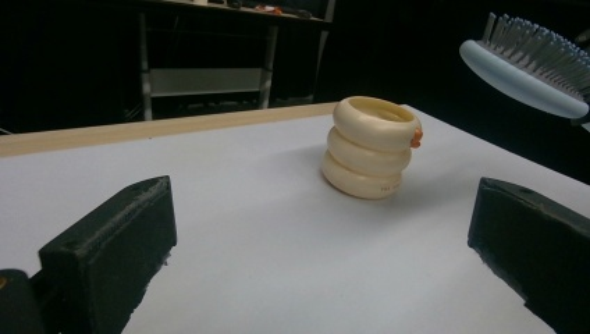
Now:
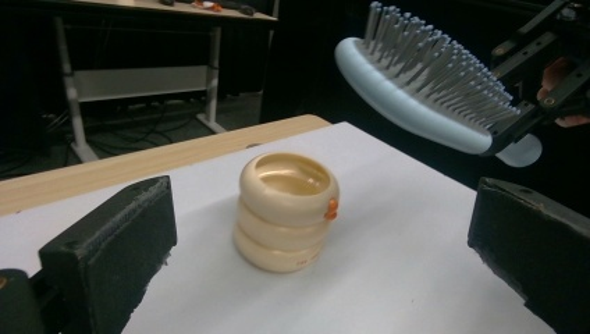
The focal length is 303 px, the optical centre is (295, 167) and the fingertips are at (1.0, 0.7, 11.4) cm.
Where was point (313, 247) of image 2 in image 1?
[395, 177]
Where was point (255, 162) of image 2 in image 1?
[347, 100]
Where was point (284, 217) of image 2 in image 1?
[375, 141]
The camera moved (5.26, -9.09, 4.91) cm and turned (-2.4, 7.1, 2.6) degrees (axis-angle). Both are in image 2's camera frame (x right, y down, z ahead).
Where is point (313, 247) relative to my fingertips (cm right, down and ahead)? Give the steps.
Match in image 1: (395, 177)
Lens distortion: small
Without the rotation = (395, 177) rotated by (2.4, -7.1, -2.6) degrees = (355, 161)
Disparity in y = 161 - 247 = -86 px
Pixels from centre = 161 - 167 = -6 px
Depth = (focal length * move down - pixels from centre * move ahead) / disparity = (303 * (-9.09) - (-6) * 4.91) / (-86) = (-2754.27 - (-29.46)) / (-86) = -2724.81 / (-86) = 31.7 cm
Right of the camera = (x - centre x) * depth / focal length = (313 - 295) * 31.7 / 303 = 1.9 cm
Down from the camera = (y - centre y) * depth / focal length = (247 - 167) * 31.7 / 303 = 8.4 cm
Offset = (right, down, depth) - fingertips = (1.9, 8.4, 31.7) - (1.0, 0.7, 11.4) = (0.9, 7.7, 20.3) cm
Would closing now pinch that exact spot? no
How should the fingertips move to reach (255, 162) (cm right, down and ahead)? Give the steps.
Match in image 1: (347, 100)
Lens distortion: small
Without the rotation = (347, 100) rotated by (2.4, -7.1, -2.6) degrees = (306, 86)
Disparity in y = 86 - 162 = -76 px
Pixels from centre = 86 - 167 = -81 px
Depth = (focal length * move down - pixels from centre * move ahead) / disparity = (303 * (-9.09) - (-81) * 4.91) / (-76) = (-2754.27 - (-397.71)) / (-76) = -2356.56 / (-76) = 31.0 cm
Right of the camera = (x - centre x) * depth / focal length = (255 - 295) * 31.0 / 303 = -4.1 cm
Down from the camera = (y - centre y) * depth / focal length = (162 - 167) * 31.0 / 303 = -0.5 cm
Offset = (right, down, depth) - fingertips = (-4.1, -0.5, 31.0) - (1.0, 0.7, 11.4) = (-5.1, -1.2, 19.6) cm
Would closing now pinch that exact spot? no
